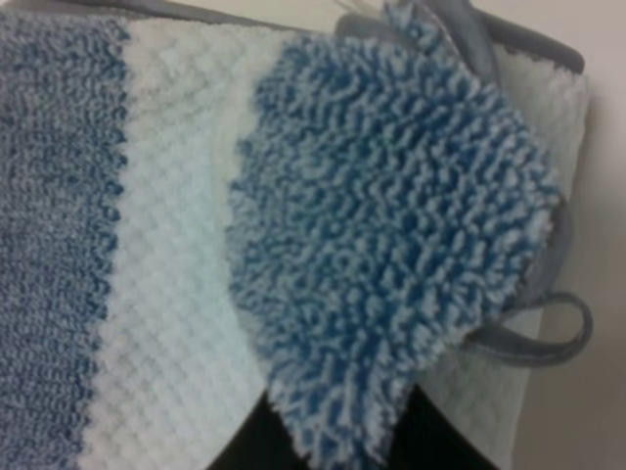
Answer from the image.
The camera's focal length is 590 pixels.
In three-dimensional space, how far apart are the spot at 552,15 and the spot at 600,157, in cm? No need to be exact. 5 cm
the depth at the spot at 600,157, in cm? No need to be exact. 21 cm
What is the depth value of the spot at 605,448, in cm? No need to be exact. 23 cm
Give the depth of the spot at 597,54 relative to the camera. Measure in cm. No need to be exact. 20 cm
